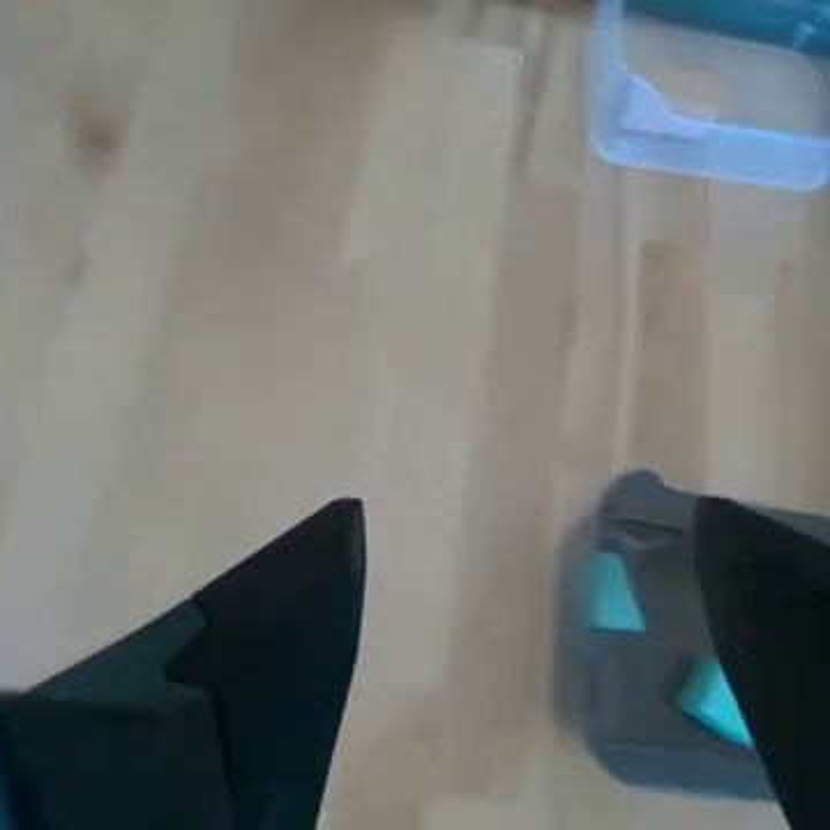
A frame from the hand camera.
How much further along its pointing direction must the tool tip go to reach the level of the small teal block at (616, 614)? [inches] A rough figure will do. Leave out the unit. 9
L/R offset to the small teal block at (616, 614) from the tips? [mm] right 70
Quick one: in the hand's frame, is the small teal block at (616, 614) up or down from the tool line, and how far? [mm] down 170
